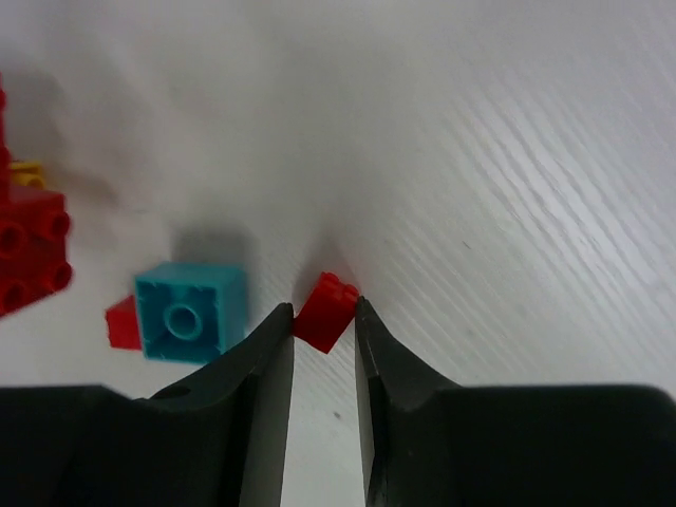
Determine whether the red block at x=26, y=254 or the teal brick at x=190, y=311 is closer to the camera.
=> The red block.
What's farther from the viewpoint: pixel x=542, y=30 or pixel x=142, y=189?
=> Pixel x=142, y=189, it's more distant.
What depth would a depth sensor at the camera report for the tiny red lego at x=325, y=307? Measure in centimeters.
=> I'd estimate 13.8 cm.
